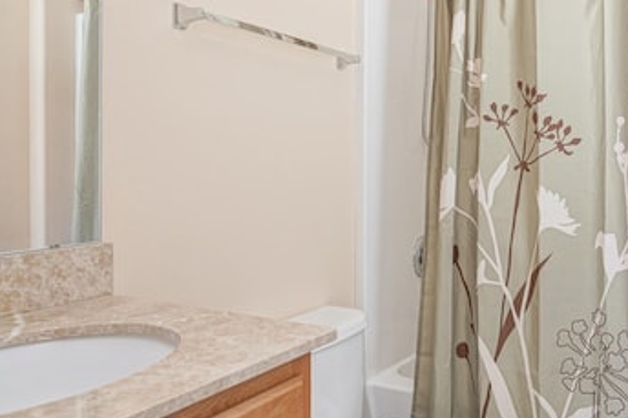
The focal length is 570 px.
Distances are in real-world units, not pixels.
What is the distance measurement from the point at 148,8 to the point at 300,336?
814 mm

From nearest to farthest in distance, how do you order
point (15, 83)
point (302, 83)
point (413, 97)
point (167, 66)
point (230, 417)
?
point (230, 417), point (15, 83), point (167, 66), point (302, 83), point (413, 97)

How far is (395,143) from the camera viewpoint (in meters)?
2.06

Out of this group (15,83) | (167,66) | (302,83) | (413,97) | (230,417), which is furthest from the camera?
(413,97)

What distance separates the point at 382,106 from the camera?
1975 mm

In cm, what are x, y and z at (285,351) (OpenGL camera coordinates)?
(-3, -20, -86)

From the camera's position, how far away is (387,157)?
6.64 ft

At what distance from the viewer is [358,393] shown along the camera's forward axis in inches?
68.2

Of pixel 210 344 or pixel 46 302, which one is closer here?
pixel 210 344

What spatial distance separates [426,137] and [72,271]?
1322 mm

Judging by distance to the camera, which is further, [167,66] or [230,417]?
[167,66]

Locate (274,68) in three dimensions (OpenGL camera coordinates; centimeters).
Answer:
(-10, 40, -162)

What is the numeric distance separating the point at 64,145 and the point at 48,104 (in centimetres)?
8

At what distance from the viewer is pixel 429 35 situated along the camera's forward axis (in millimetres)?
1952

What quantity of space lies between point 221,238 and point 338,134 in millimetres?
580

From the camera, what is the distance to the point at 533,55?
1.56 meters

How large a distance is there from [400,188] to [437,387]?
0.72 m

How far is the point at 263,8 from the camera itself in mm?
1571

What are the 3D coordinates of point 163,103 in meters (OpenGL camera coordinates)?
(-0.32, 0.24, -1.35)

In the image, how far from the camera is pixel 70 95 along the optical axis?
1199 millimetres

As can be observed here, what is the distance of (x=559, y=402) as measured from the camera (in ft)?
5.03

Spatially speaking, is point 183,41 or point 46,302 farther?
point 183,41

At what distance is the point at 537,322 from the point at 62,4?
1.37m
